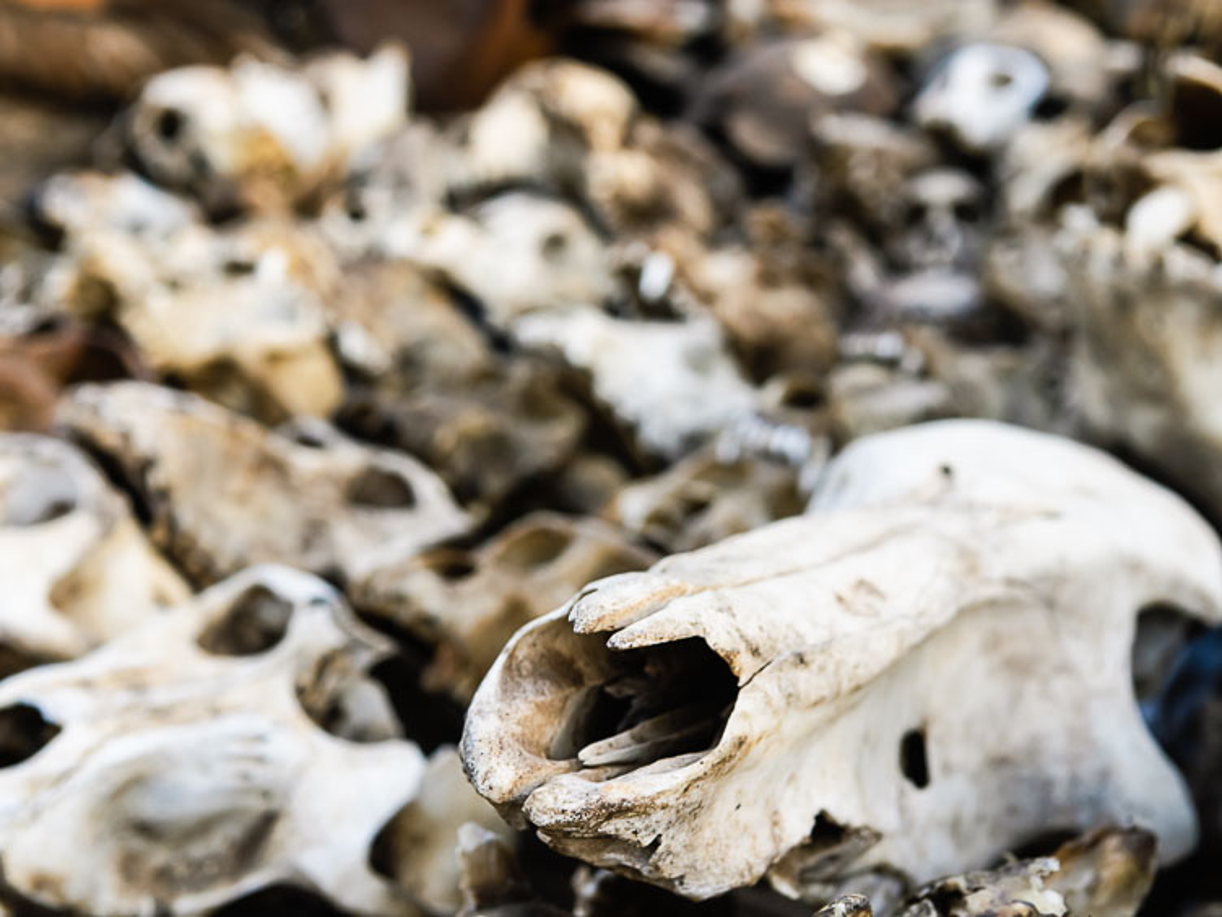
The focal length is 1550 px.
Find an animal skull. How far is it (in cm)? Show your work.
Pixel: (260, 486)
Endpoints: (59, 418), (462, 532)
Size in the image = √((462 − 59)² + (532 − 418)²) = 419 px
Real size ≈ 13.1 cm
Distance = focal length × real size ÷ size in the image = 1550 × 13.1 ÷ 419 = 48.5 cm
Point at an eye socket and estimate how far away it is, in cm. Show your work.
Pixel: (249, 625)
Endpoints: (202, 649), (290, 604)
Size in the image = √((290 − 202)² + (649 − 604)²) = 99 px
Real size ≈ 2.8 cm
Distance = focal length × real size ÷ size in the image = 1550 × 2.8 ÷ 99 = 43.8 cm
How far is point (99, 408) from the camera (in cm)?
47.8
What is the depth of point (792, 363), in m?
0.589
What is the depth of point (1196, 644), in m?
0.424
